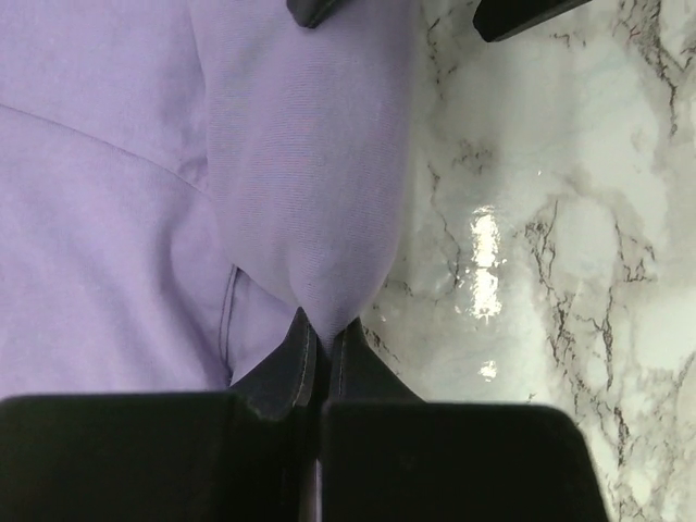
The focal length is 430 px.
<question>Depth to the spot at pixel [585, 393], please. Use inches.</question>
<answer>Roughly 7.6 in.</answer>
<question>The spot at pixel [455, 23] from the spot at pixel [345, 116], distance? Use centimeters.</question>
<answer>Roughly 8.6 cm.</answer>
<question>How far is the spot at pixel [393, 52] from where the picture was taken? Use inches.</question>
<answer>Roughly 4.7 in.</answer>
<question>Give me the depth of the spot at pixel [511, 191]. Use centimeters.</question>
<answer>Roughly 17.7 cm.</answer>
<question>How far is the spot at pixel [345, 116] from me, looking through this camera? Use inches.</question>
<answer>Roughly 4.5 in.</answer>
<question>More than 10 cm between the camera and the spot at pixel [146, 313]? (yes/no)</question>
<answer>Yes.</answer>
